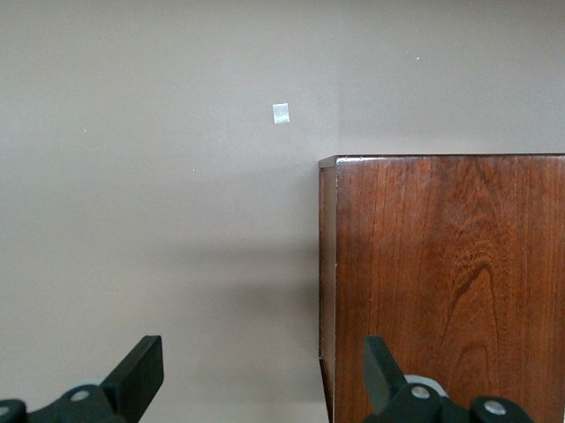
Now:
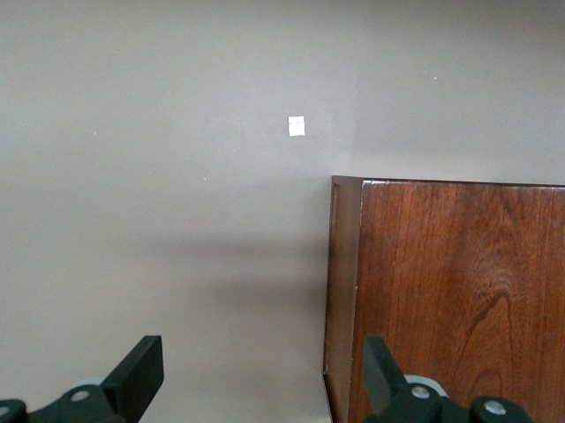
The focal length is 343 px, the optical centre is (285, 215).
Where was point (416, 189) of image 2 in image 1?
[390, 163]
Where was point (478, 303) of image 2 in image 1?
[459, 276]
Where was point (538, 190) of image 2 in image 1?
[515, 160]
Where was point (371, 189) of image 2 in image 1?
[345, 166]
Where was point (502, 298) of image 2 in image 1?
[484, 270]
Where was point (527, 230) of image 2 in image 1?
[506, 200]
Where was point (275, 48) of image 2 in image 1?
[256, 37]
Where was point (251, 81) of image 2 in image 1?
[234, 71]
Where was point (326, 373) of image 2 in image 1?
[322, 358]
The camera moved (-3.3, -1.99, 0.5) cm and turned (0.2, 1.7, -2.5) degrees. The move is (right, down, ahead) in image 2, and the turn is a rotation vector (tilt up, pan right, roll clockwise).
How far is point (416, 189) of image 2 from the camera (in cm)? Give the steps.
In image 1: (390, 163)
Lens distortion: small
Corrected for the turn = (390, 163) rotated by (-0.2, -1.7, 2.5) degrees = (381, 169)
Shift in x = 381 − 416 = -35 px
Pixels from centre = 381 − 285 = 96 px
Depth = (focal length × move right − pixels from centre × move ahead) / shift = (343 × (-3.3) − 96 × 0.5) / (-35) = (-1131.9 − 48) / (-35) = -1179.9 / (-35) = 33.7 cm
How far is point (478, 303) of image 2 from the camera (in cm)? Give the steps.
In image 1: (459, 276)
Lens distortion: small
Corrected for the turn = (459, 276) rotated by (-0.2, -1.7, 2.5) degrees = (444, 284)
Shift in x = 444 − 478 = -34 px
Pixels from centre = 444 − 285 = 159 px
Depth = (focal length × move right − pixels from centre × move ahead) / shift = (343 × (-3.3) − 159 × 0.5) / (-34) = (-1131.9 − 79.5) / (-34) = -1211.4 / (-34) = 35.6 cm
